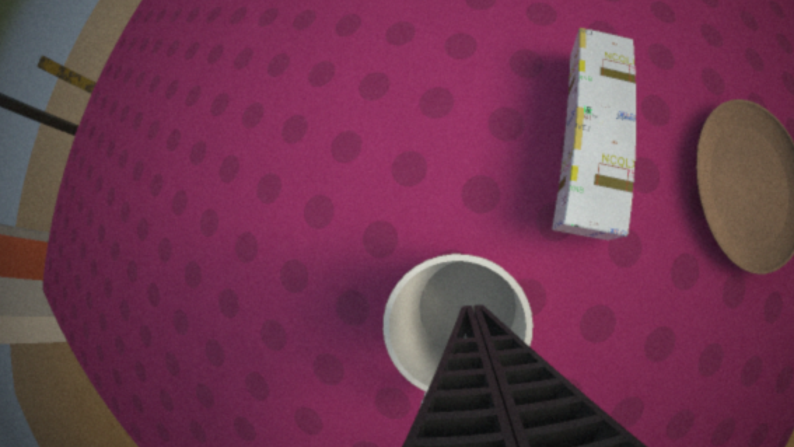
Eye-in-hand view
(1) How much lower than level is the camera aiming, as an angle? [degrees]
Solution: roughly 73 deg
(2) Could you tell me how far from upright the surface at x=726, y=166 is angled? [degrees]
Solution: roughly 90 deg
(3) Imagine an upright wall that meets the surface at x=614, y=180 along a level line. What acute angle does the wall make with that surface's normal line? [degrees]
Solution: roughly 0 deg
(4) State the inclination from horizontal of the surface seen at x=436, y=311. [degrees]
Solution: roughly 0 deg
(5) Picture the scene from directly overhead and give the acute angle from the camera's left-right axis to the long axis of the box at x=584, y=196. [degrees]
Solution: roughly 76 deg
